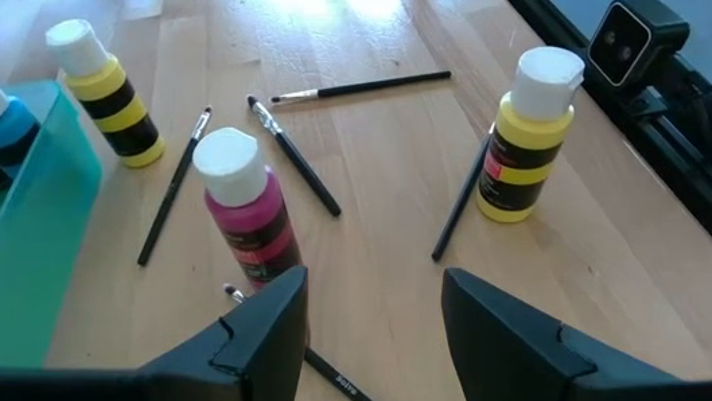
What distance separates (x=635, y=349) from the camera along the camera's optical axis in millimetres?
216

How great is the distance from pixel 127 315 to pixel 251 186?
0.128 metres

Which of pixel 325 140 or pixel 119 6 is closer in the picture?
pixel 325 140

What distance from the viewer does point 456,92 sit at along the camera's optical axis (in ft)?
1.110

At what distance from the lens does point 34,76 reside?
389mm

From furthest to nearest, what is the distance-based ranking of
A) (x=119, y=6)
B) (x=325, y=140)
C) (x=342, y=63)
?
(x=119, y=6)
(x=342, y=63)
(x=325, y=140)

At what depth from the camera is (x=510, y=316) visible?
7.7cm

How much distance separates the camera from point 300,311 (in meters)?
0.090

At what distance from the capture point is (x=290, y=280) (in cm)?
9.4

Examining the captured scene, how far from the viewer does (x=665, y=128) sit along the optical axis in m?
0.299

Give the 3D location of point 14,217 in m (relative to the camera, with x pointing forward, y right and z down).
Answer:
(0.206, -0.171, 0.008)

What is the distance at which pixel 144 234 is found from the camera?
0.273 meters

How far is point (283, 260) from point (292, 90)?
176 millimetres

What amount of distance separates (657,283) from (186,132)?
319 mm

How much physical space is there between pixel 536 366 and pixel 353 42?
36.2 cm

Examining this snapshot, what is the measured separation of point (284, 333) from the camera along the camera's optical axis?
0.077m

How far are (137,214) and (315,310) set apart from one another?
0.142 metres

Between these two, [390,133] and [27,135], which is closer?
[27,135]

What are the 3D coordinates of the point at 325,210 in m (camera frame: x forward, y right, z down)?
(0.276, -0.020, 0.007)

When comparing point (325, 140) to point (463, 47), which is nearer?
point (325, 140)

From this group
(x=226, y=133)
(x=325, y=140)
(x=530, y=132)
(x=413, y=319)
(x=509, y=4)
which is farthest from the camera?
(x=509, y=4)

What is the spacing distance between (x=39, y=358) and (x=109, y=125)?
145 mm

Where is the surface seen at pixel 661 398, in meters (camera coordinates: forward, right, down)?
(0.044, 0.030, 0.020)
